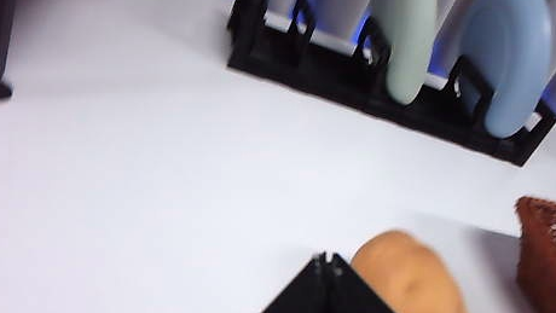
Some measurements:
What's the horizontal offset of the potato from the tool tip in this view? 5.1cm right
In the wrist cam, what up/down offset separates the end effector's pointing axis from the potato? 10.8cm down
How far is the potato beyond where the jaws currently end, along the gripper axis? Around 15.7cm
